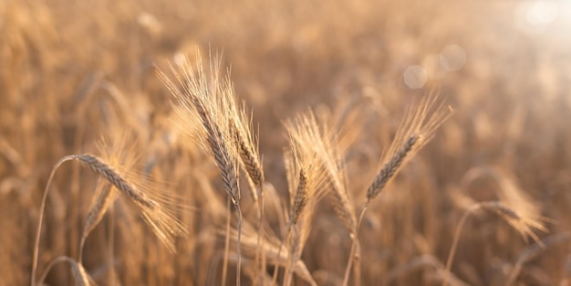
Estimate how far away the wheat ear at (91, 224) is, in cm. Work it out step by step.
Edges: (115, 187), (78, 258)
Physical span ≈ 6.4 cm
Span in pixels = √((115 − 78)² + (258 − 187)²) = 80 px
Focal length ≈ 1160 px
Depth = focal length × physical span ÷ span in pixels = 1160 × 6.4 ÷ 80 = 92.8 cm
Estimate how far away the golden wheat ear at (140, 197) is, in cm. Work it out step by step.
Edges: (77, 154), (174, 249)
Physical span ≈ 10.2 cm
Span in pixels = √((174 − 77)² + (249 − 154)²) = 136 px
Depth = focal length × physical span ÷ span in pixels = 1160 × 10.2 ÷ 136 = 87.0 cm
